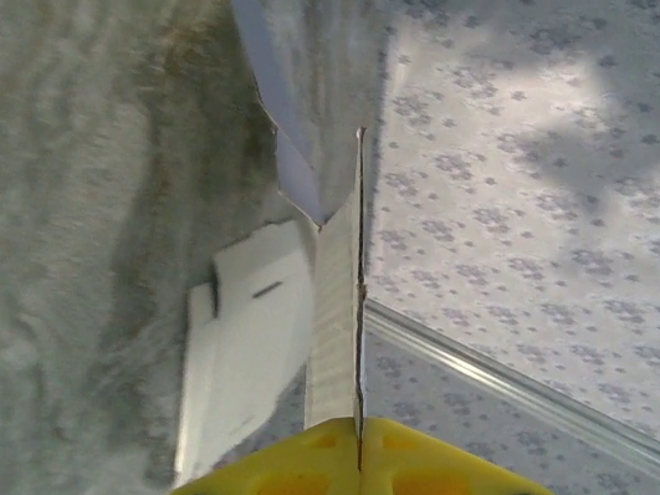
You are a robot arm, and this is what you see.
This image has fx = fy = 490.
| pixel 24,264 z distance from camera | 24.9 cm |
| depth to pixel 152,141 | 29.0 cm |
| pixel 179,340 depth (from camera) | 40.3 cm |
